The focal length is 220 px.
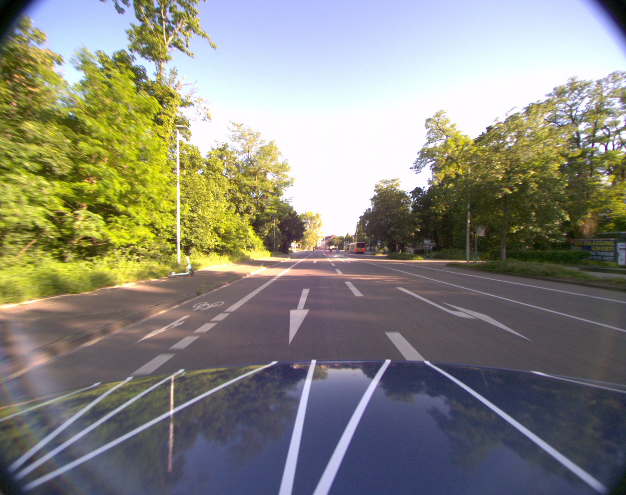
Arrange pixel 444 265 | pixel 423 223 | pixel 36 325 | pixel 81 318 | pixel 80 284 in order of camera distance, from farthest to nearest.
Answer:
pixel 423 223 > pixel 444 265 > pixel 80 284 > pixel 81 318 > pixel 36 325

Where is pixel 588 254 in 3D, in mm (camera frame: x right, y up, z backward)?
(27266, -408, -21816)

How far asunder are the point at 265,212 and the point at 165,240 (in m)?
22.8

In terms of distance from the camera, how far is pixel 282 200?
122 ft

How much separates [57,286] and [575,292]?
1834cm

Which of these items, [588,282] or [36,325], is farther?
[588,282]

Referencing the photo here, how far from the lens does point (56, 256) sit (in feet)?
31.7

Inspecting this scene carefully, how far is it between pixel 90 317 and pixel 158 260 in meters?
7.34

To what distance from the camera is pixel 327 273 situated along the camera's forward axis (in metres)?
14.1

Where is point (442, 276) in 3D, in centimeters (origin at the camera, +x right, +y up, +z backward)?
(722, -152, -1243)

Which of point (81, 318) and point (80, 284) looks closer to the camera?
point (81, 318)

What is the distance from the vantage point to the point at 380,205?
33374 mm

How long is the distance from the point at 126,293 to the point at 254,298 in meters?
4.61

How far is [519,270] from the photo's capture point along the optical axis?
13.2 metres

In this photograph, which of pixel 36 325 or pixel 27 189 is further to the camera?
pixel 27 189

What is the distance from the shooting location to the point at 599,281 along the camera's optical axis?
10216 mm

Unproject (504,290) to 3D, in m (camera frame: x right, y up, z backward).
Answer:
(7.42, -1.58, -8.59)

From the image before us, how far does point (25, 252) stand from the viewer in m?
8.26

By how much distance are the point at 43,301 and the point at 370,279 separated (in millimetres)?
11734

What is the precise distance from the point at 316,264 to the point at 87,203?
16.4 m

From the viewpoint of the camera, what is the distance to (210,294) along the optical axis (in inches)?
335

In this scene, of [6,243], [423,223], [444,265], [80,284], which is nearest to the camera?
[80,284]

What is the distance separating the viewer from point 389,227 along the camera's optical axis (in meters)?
34.1
